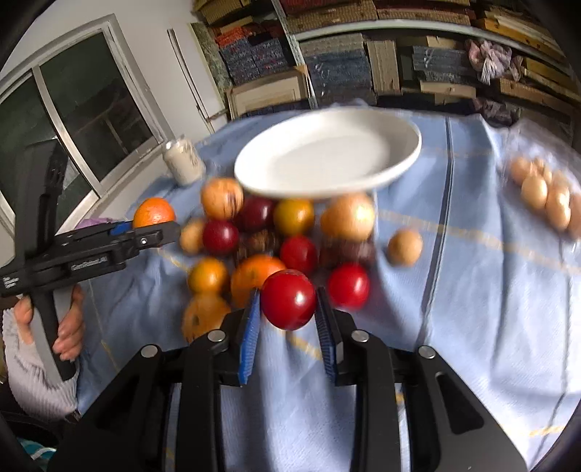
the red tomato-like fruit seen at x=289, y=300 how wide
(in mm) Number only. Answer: 29
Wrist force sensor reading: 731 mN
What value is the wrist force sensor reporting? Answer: The wrist force sensor is reporting 731 mN.
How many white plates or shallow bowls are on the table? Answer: One
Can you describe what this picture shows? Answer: A dark gripper is in front of a cloth-covered table with a pile of red and orange round fruit-like items and an empty dish, while a hand holds a black device at the left.
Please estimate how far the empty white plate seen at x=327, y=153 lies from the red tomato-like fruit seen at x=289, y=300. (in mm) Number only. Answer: 261
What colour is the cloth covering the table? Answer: Blue
